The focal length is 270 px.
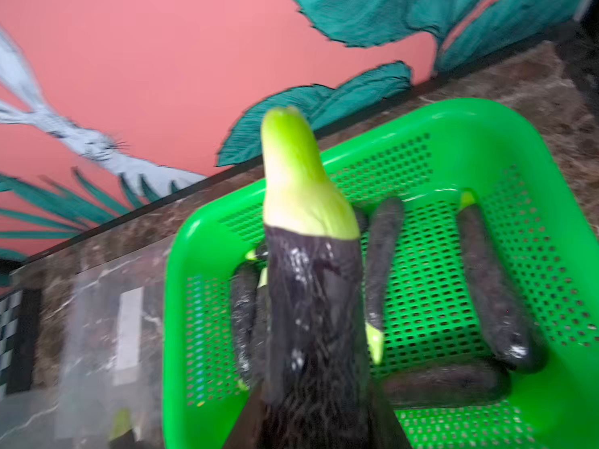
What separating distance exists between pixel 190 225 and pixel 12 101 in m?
0.263

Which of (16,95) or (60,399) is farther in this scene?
(60,399)

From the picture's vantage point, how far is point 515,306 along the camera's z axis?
0.214 m

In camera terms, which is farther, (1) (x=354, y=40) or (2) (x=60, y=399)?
(2) (x=60, y=399)

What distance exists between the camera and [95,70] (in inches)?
12.94

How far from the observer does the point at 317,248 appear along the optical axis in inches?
2.49

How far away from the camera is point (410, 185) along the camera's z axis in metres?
0.299

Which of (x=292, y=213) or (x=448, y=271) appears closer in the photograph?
(x=292, y=213)

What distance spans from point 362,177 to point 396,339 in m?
0.164

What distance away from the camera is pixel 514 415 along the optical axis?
0.202 metres

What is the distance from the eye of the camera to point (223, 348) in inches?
12.93

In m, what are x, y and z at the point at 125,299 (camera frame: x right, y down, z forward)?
(-0.305, 0.124, 0.485)

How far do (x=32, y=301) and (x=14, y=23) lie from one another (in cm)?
52.0

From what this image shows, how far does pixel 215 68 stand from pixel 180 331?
29.0cm

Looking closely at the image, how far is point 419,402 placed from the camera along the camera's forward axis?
0.229 meters

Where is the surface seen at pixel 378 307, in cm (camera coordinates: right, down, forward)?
(8.2, 8.1, 27.3)

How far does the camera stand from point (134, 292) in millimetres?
481

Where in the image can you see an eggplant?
[314, 321]
